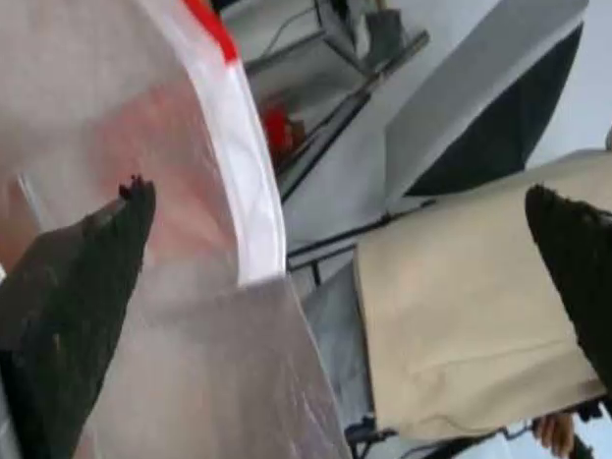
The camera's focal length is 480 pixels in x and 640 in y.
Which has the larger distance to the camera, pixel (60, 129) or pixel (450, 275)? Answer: Pixel (450, 275) lies farther out.
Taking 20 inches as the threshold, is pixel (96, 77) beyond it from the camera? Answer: No.
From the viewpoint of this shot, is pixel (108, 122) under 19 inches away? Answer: Yes.
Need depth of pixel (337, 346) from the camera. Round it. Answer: Approximately 36 inches.
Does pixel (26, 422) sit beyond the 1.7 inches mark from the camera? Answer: Yes.
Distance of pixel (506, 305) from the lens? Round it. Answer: It's about 31 inches away.
